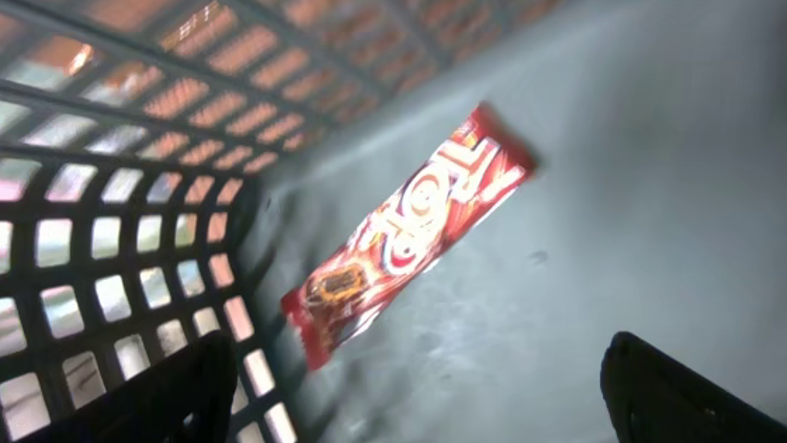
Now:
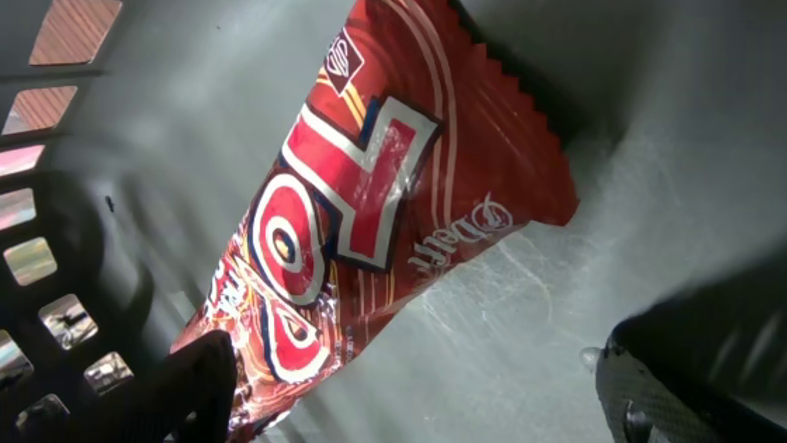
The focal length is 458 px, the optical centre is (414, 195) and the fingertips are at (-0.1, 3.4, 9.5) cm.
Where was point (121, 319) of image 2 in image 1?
[243, 280]
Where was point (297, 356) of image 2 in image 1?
[404, 261]
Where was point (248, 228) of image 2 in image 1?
[399, 195]
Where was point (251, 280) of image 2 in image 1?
[388, 222]
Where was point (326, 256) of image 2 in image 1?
[446, 196]
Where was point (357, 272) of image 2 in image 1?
[458, 203]
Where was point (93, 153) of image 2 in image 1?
[285, 174]
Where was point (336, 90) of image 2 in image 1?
[465, 134]
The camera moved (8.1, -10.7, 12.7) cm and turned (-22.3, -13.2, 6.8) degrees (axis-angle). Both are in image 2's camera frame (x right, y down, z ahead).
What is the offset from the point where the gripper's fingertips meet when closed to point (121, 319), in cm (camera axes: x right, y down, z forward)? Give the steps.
In image 1: (243, 280)
Lens distortion: small
Without the rotation = (243, 280) rotated by (22.3, 13.2, -6.8) degrees = (357, 112)
Disparity in x = 357 − 121 = 236 px
Pixels from centre = 357 − 414 = -57 px
Depth = (focal length × move right − pixels from centre × move ahead) / disparity = (458 × 8.1 − (-57) × 12.7) / 236 = (3709.8 − (-723.9)) / 236 = 4433.7 / 236 = 18.8 cm
Right of the camera ≈ -12.2 cm
Down from the camera ≈ 5.2 cm
Offset = (right, down, depth) − fingertips = (-12.2, 5.2, 18.8) − (-0.1, 3.4, 9.5) = (-12.1, 1.8, 9.3) cm
Between the fingers? no
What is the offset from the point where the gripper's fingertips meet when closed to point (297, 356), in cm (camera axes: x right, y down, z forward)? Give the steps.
In image 1: (404, 261)
Lens distortion: small
Without the rotation = (404, 261) rotated by (22.3, 13.2, -6.8) degrees = (510, 73)
Disparity in y = 73 − 356 = -283 px
Pixels from centre = 73 − 195 = -122 px
Depth = (focal length × move down − pixels from centre × move ahead) / disparity = (458 × (-10.7) − (-122) × 12.7) / (-283) = (-4900.6 − (-1549.4)) / (-283) = -3351.2 / (-283) = 11.8 cm
Right of the camera = (x − centre x) × depth / focal length = (297 − 414) × 11.8 / 458 = -3.0 cm
Down from the camera = (y − centre y) × depth / focal length = (356 − 195) × 11.8 / 458 = 4.1 cm
Offset = (right, down, depth) − fingertips = (-3.0, 4.1, 11.8) − (-0.1, 3.4, 9.5) = (-2.9, 0.7, 2.3) cm
Between the fingers? no
